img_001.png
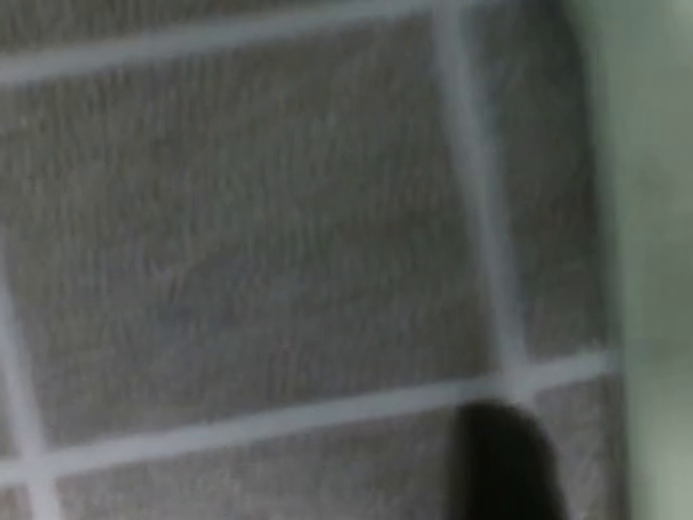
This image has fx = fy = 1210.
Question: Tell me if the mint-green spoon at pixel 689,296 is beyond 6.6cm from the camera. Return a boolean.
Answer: True

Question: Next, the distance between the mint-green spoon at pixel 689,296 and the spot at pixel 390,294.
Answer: 3.2cm.

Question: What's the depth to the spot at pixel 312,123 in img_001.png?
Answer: 12.5cm.

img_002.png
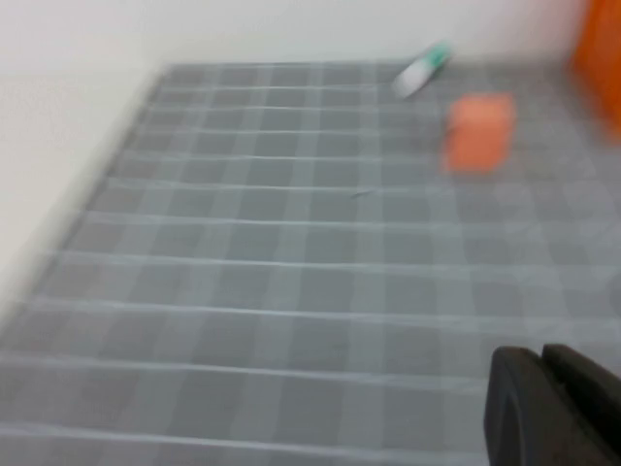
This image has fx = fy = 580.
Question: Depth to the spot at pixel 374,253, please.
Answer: 35.9cm.

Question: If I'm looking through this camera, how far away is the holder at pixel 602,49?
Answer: 47.3cm.

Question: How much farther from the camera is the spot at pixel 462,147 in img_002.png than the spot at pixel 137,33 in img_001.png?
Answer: 29.6cm.

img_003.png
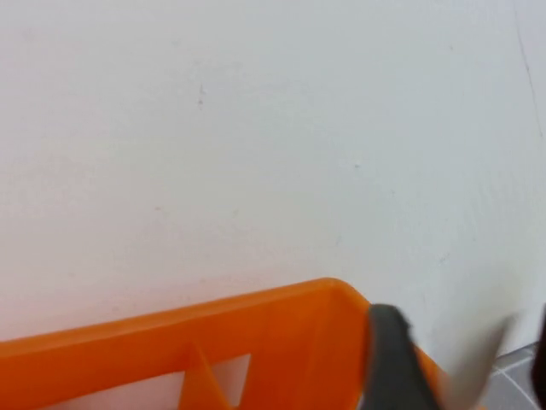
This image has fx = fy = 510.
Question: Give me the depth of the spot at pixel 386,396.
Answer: 7.6cm.

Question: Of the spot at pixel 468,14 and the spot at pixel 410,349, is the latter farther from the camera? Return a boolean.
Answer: False

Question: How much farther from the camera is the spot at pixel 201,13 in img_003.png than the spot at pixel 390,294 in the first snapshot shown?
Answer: 4.1cm.

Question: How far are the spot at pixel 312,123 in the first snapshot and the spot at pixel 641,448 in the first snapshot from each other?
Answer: 5.0cm.

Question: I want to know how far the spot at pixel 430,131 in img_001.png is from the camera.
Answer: 12.6cm.

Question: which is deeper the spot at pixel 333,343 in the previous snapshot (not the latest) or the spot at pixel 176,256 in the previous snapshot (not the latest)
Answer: The spot at pixel 176,256 in the previous snapshot (not the latest).

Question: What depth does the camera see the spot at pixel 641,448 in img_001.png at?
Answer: 13.6cm.

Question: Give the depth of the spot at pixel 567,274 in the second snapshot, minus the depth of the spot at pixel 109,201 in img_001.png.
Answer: 21.6cm.

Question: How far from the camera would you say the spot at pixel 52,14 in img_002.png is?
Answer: 55.6cm.

